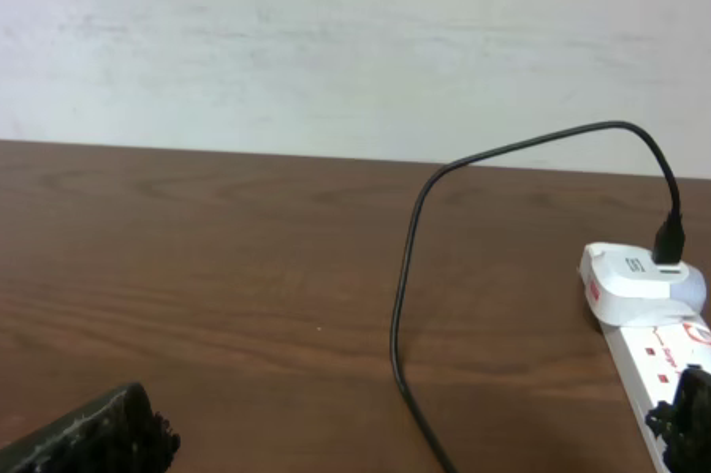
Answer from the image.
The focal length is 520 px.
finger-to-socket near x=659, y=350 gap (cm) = 27
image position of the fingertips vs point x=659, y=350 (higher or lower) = lower
